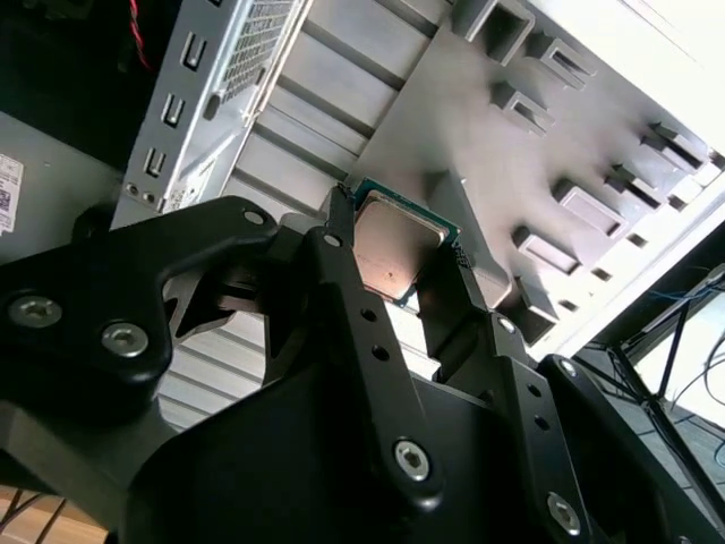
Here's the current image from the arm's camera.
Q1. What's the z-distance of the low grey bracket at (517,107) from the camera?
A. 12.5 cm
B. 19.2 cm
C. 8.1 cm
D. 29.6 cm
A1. D

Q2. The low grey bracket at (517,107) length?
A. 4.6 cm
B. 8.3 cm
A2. A

